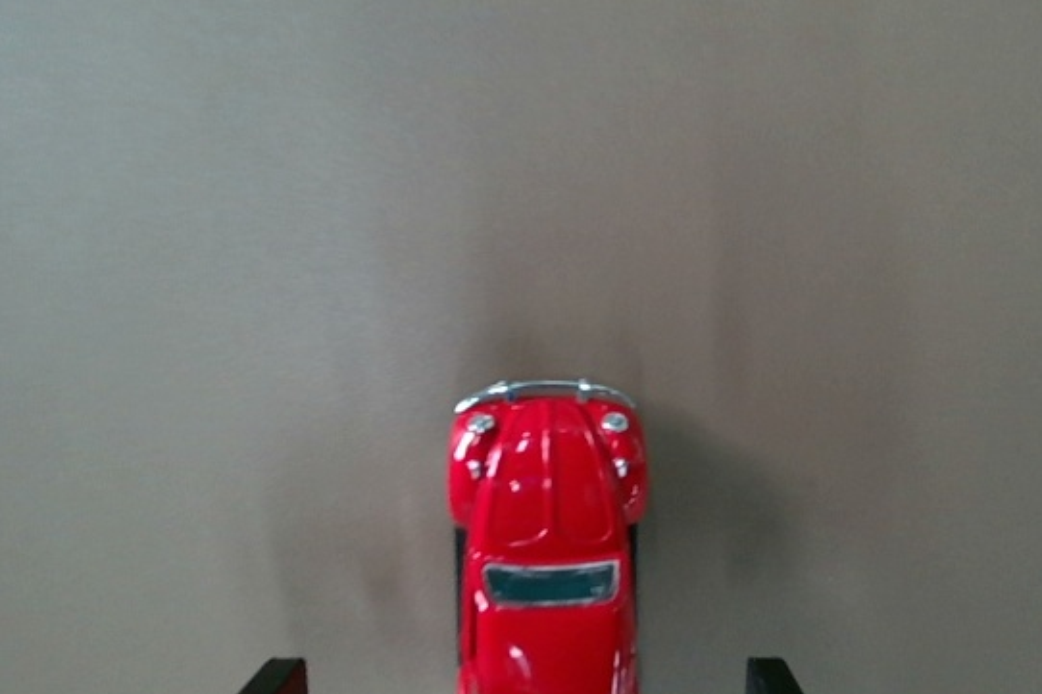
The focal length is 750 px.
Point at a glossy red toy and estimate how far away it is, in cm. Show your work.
Pixel: (545, 452)
Opposite edges: (458, 594), (633, 594)
Span in the image = 633 - 458 = 175 px
Physical span ≈ 3.7 cm
Depth = focal length · physical span / span in the image = 750 · 3.7 / 175 = 15.9 cm
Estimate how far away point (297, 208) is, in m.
0.17
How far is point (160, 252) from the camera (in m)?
0.17
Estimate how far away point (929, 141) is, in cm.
18.1
